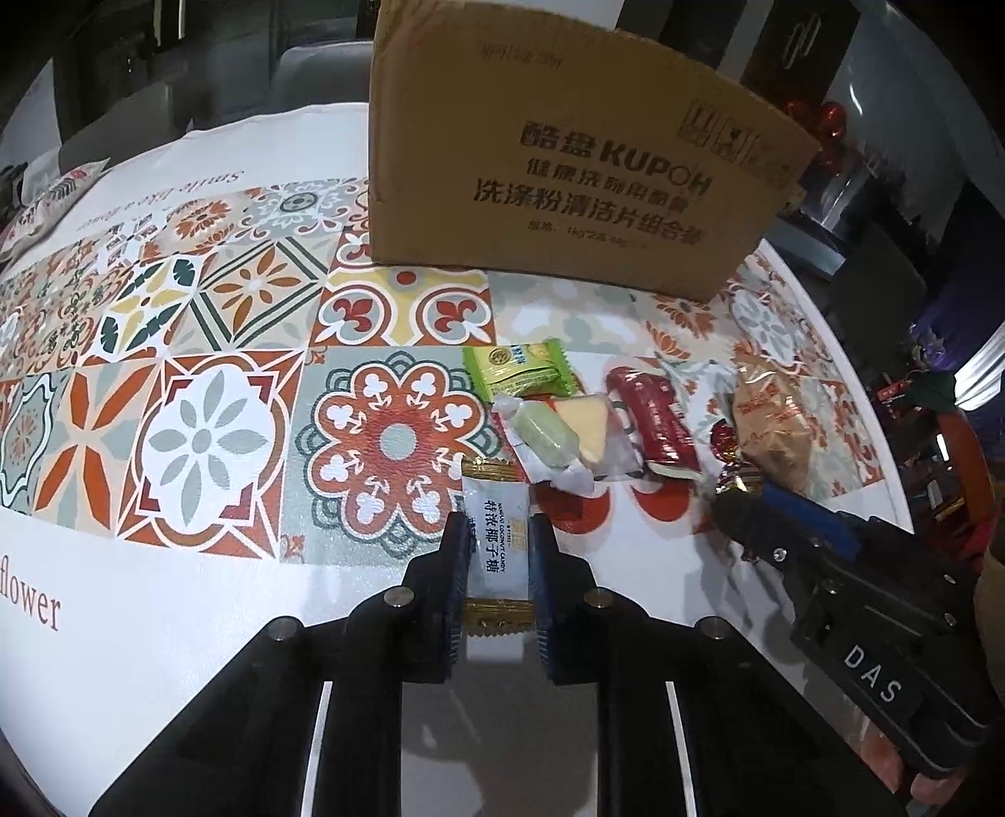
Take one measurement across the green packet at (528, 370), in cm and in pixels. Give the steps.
Actual size ≈ 4.3 cm
Edge pixels: (470, 376), (568, 366)
Size in pixels = sqrt((568 - 470)^2 + (376 - 366)^2) = 99 px
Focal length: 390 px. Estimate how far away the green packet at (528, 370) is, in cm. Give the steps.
Distance = focal length * actual size / size in pixels = 390 * 4.3 / 99 = 16.9 cm
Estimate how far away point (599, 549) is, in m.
0.14
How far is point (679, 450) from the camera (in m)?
0.15
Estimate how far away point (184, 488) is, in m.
0.12
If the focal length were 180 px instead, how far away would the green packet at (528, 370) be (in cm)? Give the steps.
Distance = focal length * actual size / size in pixels = 180 * 4.3 / 99 = 7.8 cm
